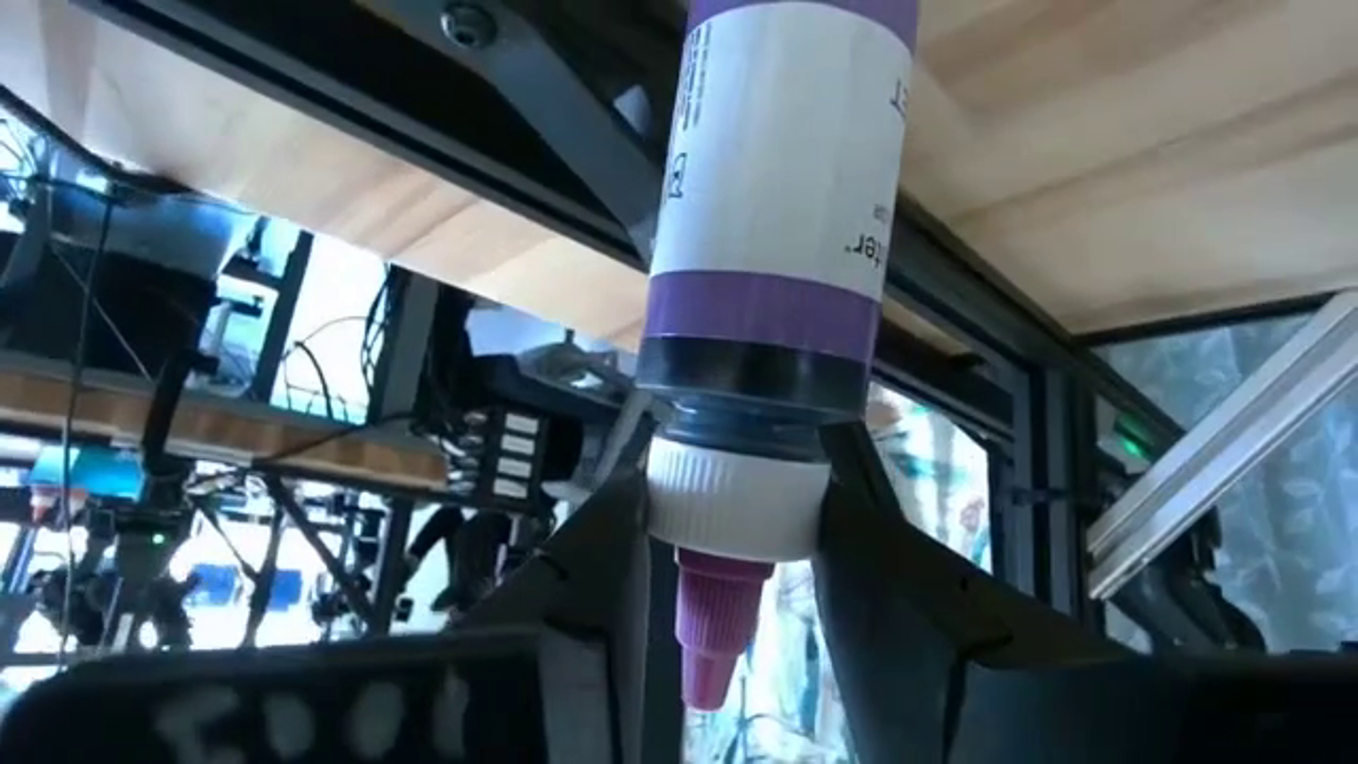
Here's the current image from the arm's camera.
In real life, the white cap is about 2.5 cm long.
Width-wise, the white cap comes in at 1.4 cm.
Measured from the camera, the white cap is 9.5 cm away.
